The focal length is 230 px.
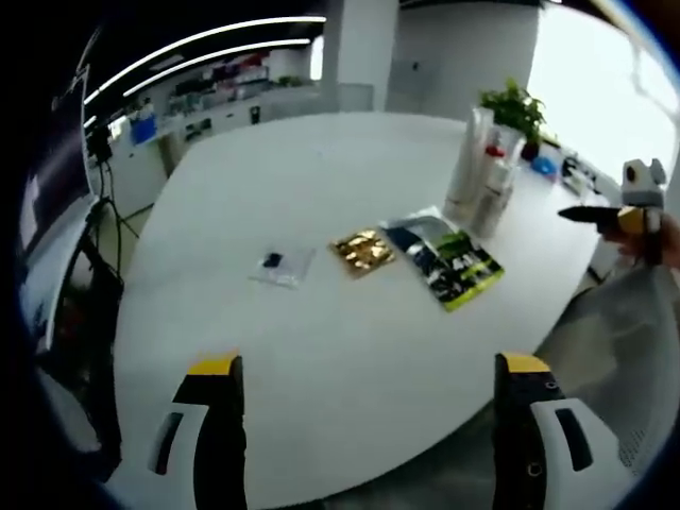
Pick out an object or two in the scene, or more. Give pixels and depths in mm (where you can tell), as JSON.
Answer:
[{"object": "gold sachet", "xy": [361, 253], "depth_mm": 277}, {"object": "green sachet", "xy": [452, 264], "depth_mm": 269}, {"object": "small clear packet", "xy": [282, 267]}, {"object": "potted plant", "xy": [516, 106], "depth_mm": 641}]

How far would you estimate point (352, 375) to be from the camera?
177 millimetres

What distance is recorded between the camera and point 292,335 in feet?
0.651

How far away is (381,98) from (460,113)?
3.294 feet

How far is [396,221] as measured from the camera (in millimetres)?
324

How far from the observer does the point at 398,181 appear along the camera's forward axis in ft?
1.384

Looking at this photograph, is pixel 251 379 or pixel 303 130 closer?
pixel 251 379

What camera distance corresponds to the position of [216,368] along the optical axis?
0.078 m

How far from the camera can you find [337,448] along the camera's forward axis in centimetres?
13.1

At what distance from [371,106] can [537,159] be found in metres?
1.539

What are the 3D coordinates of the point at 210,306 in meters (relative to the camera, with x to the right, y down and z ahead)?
(-0.168, 0.050, 0.208)

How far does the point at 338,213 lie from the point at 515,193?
0.466 metres

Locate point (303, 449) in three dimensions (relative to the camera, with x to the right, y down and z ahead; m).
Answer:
(-0.046, 0.148, 0.127)

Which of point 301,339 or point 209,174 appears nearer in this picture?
point 301,339

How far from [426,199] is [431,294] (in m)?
0.208

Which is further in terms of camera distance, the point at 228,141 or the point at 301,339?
the point at 228,141

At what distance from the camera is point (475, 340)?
202mm

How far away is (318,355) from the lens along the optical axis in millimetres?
187
